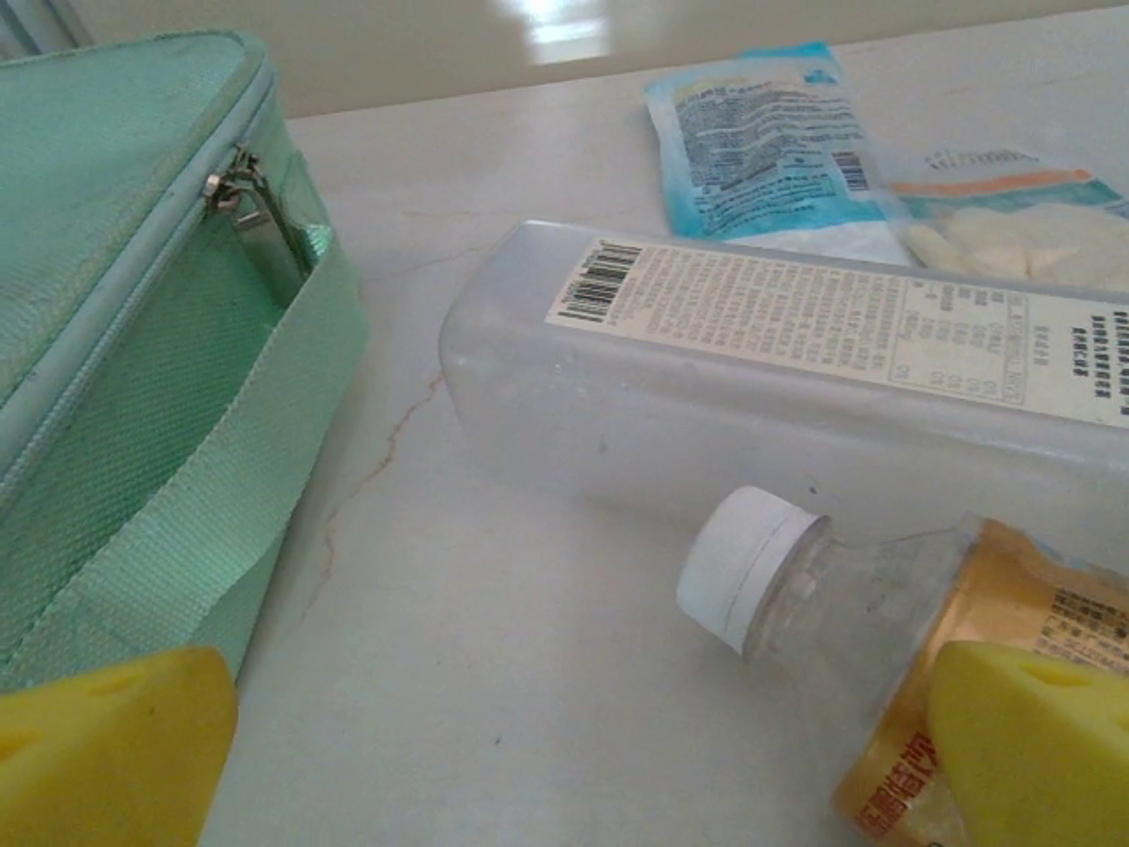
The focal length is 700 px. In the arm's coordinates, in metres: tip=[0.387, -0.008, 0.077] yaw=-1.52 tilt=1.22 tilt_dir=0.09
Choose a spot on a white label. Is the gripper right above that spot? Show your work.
White label: at (777, 322)
Where the gripper would land: (614, 811)
Error right in the picture ≈ 0.043 m
Error up in the picture ≈ 0.074 m
Picture right, in the arm's axes = (cos(yaw), sin(yaw)) = (cos(-1.52), sin(-1.52)) = (0.051, -0.999)
Picture up, in the arm's axes = (-sin(yaw), cos(yaw)) = (0.999, 0.051)
Move = error right × picture right + error up × picture up = 0.043 × (0.051, -0.999) + 0.074 × (0.999, 0.051) = (0.076, -0.039) m
Goal = tip + move = (0.387, -0.008) + (0.076, -0.039) = (0.463, -0.047) m
Distance to move = √(0.076² + (-0.039)²) = 0.085 m
Lined up (within 0.02 m)? 0.085 ≥ 0.02, so no
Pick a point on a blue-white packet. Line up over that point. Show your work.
Blue-white packet: at (759, 143)
Where the gripper would land: (614, 811)
Error right in the picture ≈ 0.073 m
Error up in the picture ≈ 0.234 m
Picture right, in the arm's axes = (cos(yaw), sin(yaw)) = (cos(-1.52), sin(-1.52)) = (0.051, -0.999)
Picture up, in the arm's axes = (-sin(yaw), cos(yaw)) = (0.999, 0.051)
Move = error right × picture right + error up × picture up = 0.073 × (0.051, -0.999) + 0.234 × (0.999, 0.051) = (0.237, -0.061) m
Goal = tip + move = (0.387, -0.008) + (0.237, -0.061) = (0.624, -0.069) m
Distance to move = √(0.237² + (-0.061)²) = 0.245 m
Lined up before the move (within 0.02 m)? 0.245 ≥ 0.02, so no
